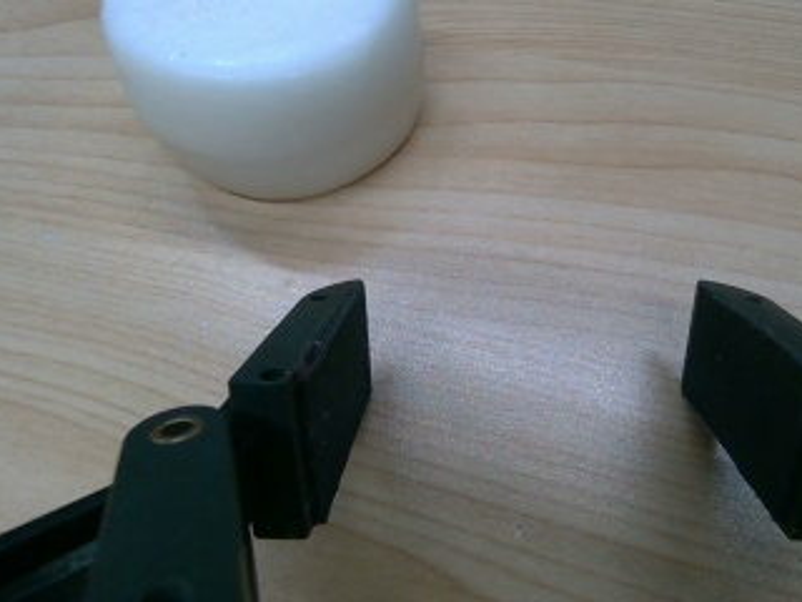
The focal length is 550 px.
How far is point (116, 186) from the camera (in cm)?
13.2
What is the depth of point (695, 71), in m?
0.151
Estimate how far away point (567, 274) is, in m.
0.119
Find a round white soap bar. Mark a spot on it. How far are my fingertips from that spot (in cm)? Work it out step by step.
Where the fingertips would meet: at (525, 332), depth ≈ 11.2 cm
Round white soap bar: at (271, 84), depth ≈ 10.0 cm
Ahead = object depth - fingertip depth = 10.0 - 11.2 = -1.2 cm
Right of the fingertips ≈ -4.8 cm
Down from the fingertips ≈ -4.7 cm
Distance = √(ahead² + right² + down²) = √((-1.2)² + (-4.8)² + (-4.7)²) = 6.8 cm
